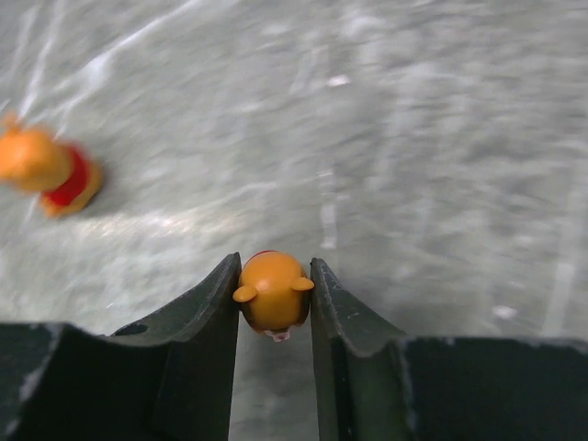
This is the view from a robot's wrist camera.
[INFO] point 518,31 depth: 19.8 cm
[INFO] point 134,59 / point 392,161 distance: 14.1 cm
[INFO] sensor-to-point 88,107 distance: 17.5 cm
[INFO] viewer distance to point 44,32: 17.9 cm
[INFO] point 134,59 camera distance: 18.1 cm
